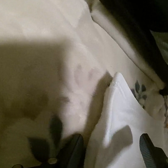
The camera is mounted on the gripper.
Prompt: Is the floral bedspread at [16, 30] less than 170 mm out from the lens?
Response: Yes.

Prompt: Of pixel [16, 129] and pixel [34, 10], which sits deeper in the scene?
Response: pixel [34, 10]

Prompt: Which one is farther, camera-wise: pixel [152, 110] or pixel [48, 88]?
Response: pixel [152, 110]

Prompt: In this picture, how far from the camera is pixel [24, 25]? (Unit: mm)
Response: 107

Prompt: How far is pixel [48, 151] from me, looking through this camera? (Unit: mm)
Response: 104

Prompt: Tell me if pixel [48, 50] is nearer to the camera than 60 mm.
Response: No.

